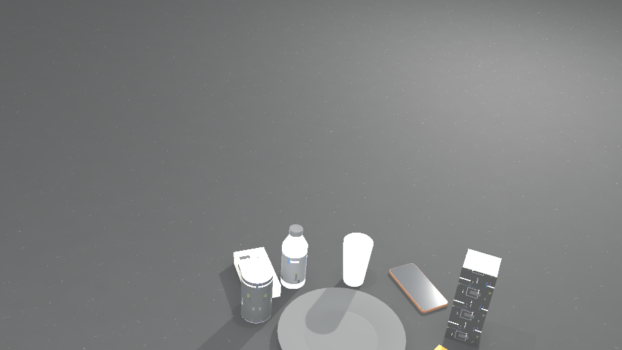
| the surface at (352,243) range from camera (meters) | 1.48 |
| the cup near (356,258) to the phone near (418,288) dist (meters) | 0.17 |
| the surface at (310,62) z distance from camera (meters) | 2.58 |
| closest to lens, the phone near (418,288) or the box near (473,297) | box |
| the cup near (356,258) depth value (meters) | 1.43 |
| the bottle near (293,258) depth (meters) | 1.41 |
| the surface at (312,291) depth value (meters) | 1.43 |
| distance from camera to the surface at (391,250) (meters) | 1.60 |
